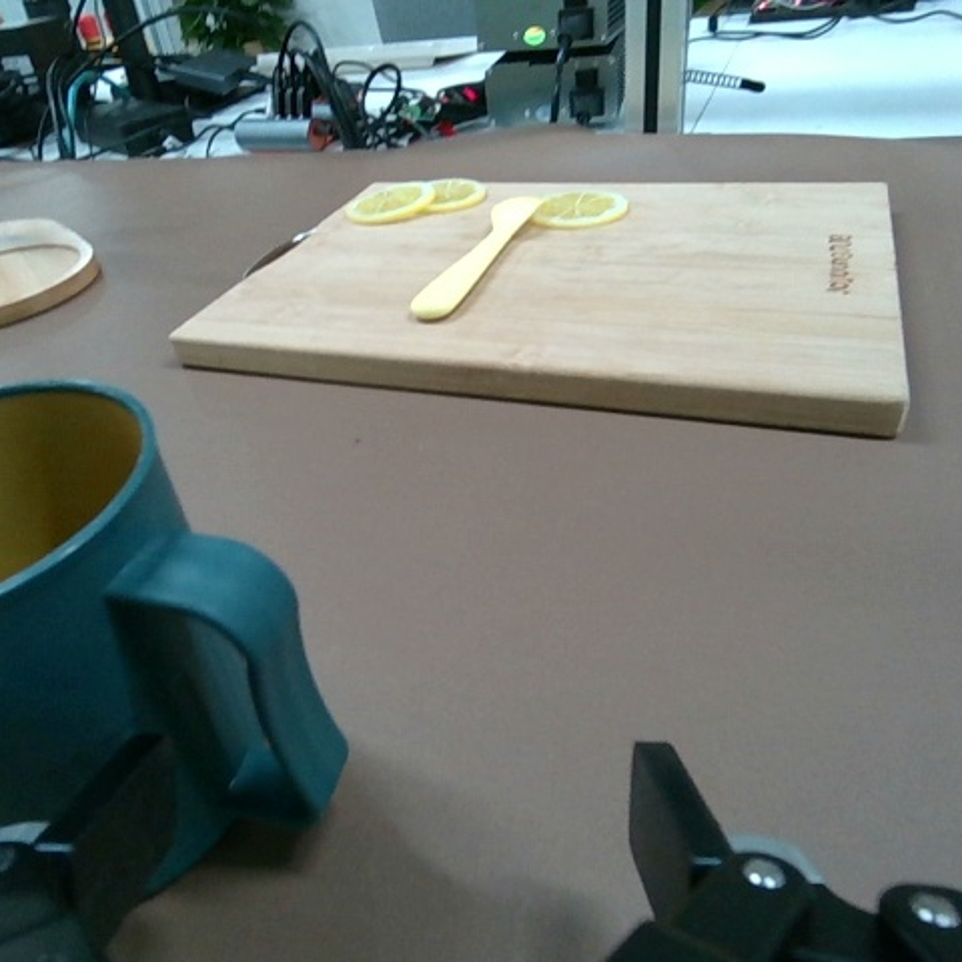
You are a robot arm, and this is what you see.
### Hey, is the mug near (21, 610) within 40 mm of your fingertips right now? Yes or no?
No

